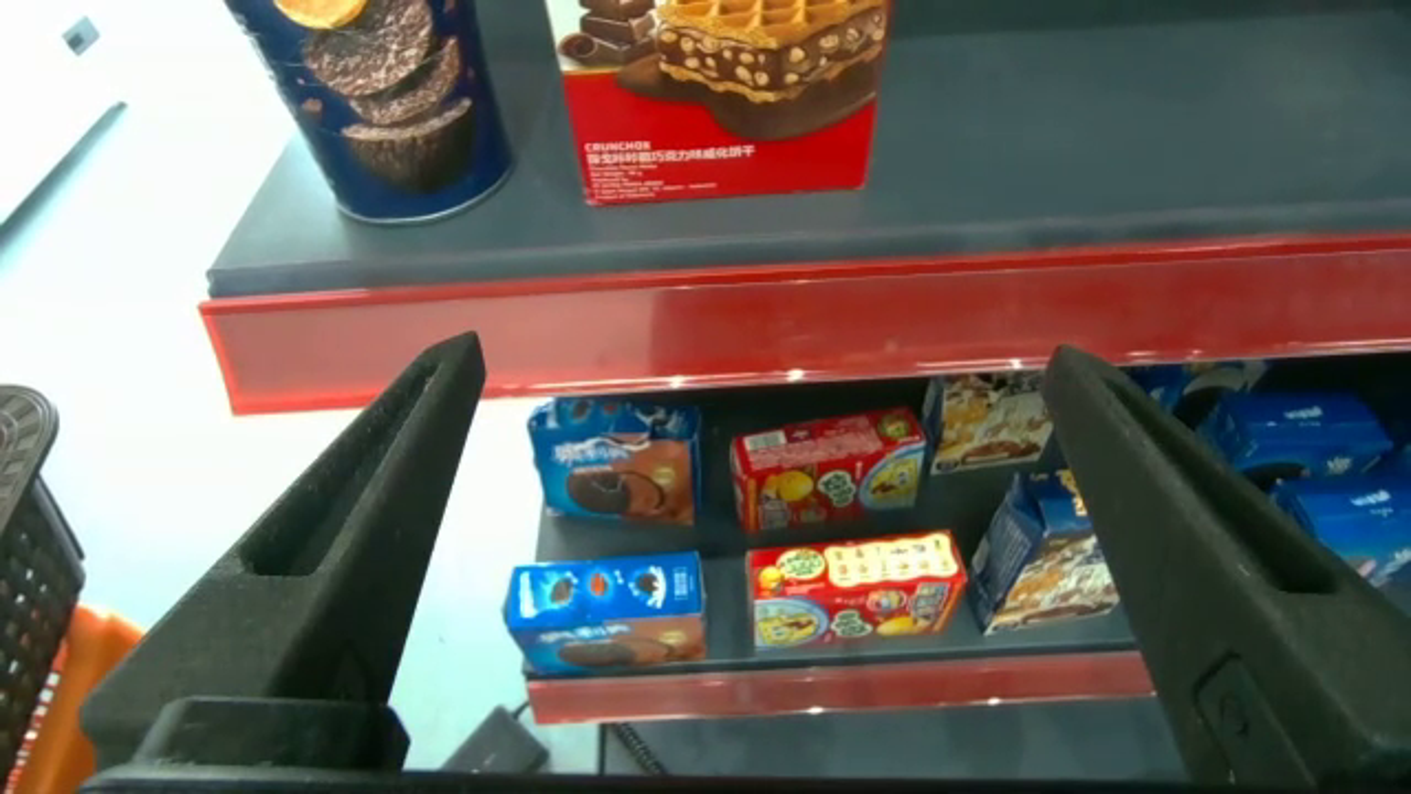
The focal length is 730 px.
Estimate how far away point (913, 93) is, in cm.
28.8
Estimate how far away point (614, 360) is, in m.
0.247
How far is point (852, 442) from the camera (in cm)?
57.5
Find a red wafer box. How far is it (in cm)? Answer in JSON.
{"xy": [825, 470], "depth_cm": 57.5}
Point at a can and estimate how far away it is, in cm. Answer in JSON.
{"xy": [375, 62], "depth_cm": 21.2}
